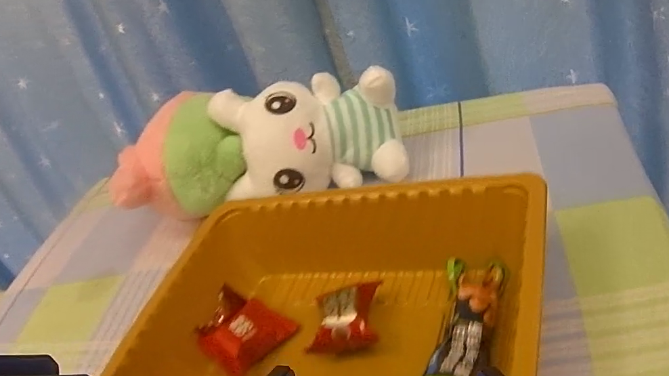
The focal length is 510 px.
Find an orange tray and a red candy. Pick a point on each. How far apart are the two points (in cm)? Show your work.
Orange tray: pixel (279, 250), depth ≈ 41.9 cm
Red candy: pixel (347, 330), depth ≈ 32.7 cm
Difference in the image plane ≈ 8.3 cm
Depth difference = 41.9 − 32.7 = 9.2 cm
Straight-line distance = √(difference in the image plane² + depth difference²) = √(8.3² + 9.2²) = 12.4 cm
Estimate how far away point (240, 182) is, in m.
0.497
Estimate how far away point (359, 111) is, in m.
0.477
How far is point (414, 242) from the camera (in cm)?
37.3
